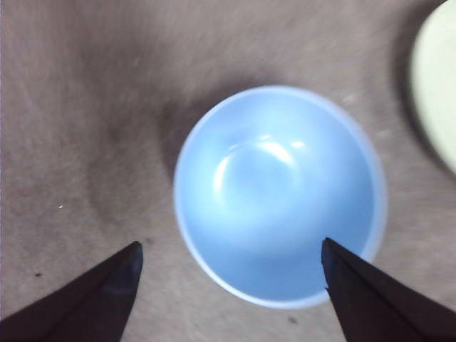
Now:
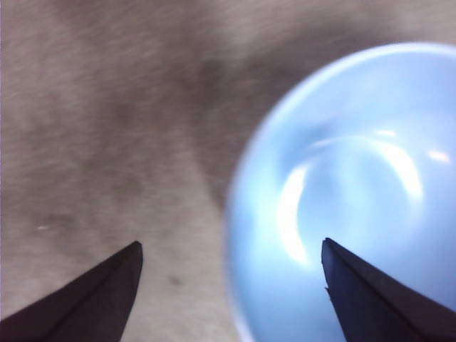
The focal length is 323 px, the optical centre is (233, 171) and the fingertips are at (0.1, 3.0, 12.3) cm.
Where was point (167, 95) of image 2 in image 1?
[142, 123]
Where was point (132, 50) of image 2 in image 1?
[120, 97]
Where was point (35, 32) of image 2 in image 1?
[61, 86]
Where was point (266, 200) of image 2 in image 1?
[204, 181]
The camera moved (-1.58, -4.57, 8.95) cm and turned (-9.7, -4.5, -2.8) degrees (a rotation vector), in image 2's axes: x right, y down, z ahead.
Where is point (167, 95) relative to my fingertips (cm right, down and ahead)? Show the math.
Match in image 1: (142, 123)
Lens distortion: small
Without the rotation = (142, 123) rotated by (9.7, 4.5, 2.8) degrees = (170, 63)
Parallax in y = 63 − 95 = -32 px
Pixels from centre = 63 − 171 = -108 px
Depth = (focal length × move down − pixels from centre × move ahead) / parallax = (323 × (-4.57) − (-108) × 8.95) / (-32) = (-1476.11 − (-966.6)) / (-32) = -509.51 / (-32) = 15.9 cm
Right of the camera = (x − centre x) × depth / focal length = (167 − 233) × 15.9 / 323 = -3.2 cm
Down from the camera = (y − centre y) × depth / focal length = (95 − 171) × 15.9 / 323 = -3.7 cm
Offset = (right, down, depth) − fingertips = (-3.2, -3.7, 15.9) − (0.1, 3.0, 12.3) = (-3.3, -6.7, 3.6) cm
Is that point where the fingertips would close? no
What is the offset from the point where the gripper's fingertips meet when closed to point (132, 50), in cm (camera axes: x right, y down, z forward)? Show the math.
Match in image 1: (120, 97)
Lens distortion: small
Without the rotation = (120, 97) rotated by (9.7, 4.5, 2.8) degrees = (148, 34)
Parallax in x = 148 − 132 = 16 px
Pixels from centre = 148 − 233 = -85 px
Depth = (focal length × move right − pixels from centre × move ahead) / parallax = (323 × (-1.58) − (-85) × 8.95) / 16 = (-510.34 − (-760.75)) / 16 = 250.41 / 16 = 15.7 cm
Right of the camera = (x − centre x) × depth / focal length = (132 − 233) × 15.7 / 323 = -4.9 cm
Down from the camera = (y − centre y) × depth / focal length = (50 − 171) × 15.7 / 323 = -5.9 cm
Offset = (right, down, depth) − fingertips = (-4.9, -5.9, 15.7) − (0.1, 3.0, 12.3) = (-5.0, -8.9, 3.4) cm
Is that point where the fingertips would close? no
